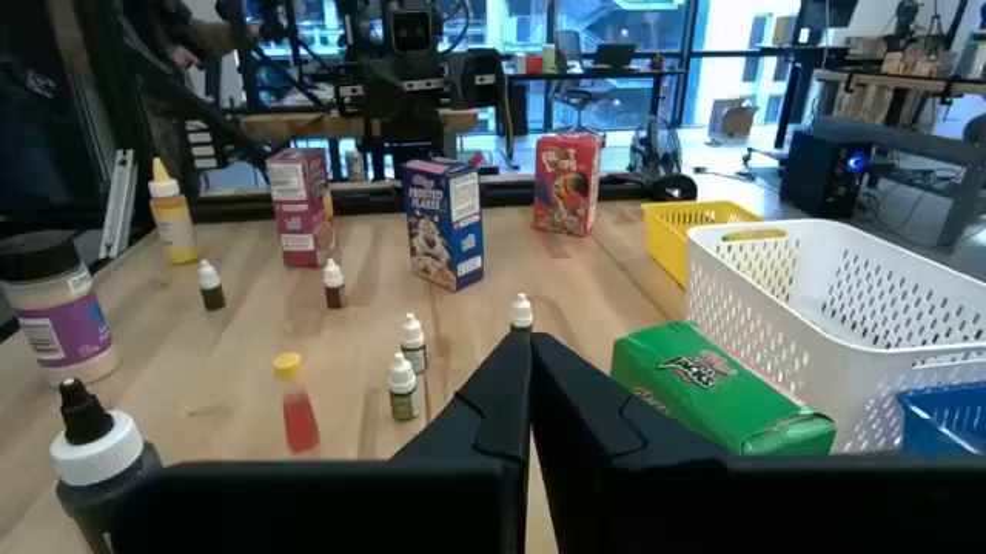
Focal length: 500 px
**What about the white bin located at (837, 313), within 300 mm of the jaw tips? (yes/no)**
no

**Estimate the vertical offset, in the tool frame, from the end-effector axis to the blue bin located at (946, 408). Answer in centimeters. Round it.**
11 cm down

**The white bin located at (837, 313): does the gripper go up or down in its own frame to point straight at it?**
down

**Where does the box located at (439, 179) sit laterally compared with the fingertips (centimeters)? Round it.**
6 cm to the left

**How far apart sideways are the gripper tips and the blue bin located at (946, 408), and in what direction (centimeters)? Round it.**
24 cm to the right

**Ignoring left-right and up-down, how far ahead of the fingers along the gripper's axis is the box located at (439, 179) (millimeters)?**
about 372 mm

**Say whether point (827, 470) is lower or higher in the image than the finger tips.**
lower

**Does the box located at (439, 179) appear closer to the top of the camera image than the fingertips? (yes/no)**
yes

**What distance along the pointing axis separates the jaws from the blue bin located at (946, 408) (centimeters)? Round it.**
about 14 cm

